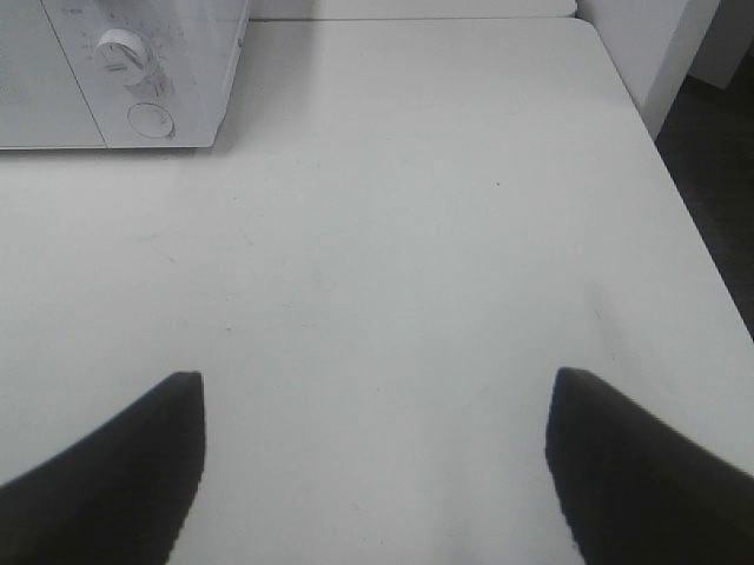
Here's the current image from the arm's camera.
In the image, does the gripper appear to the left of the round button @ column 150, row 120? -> no
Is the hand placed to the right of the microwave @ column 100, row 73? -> yes
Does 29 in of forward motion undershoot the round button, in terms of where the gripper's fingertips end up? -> no
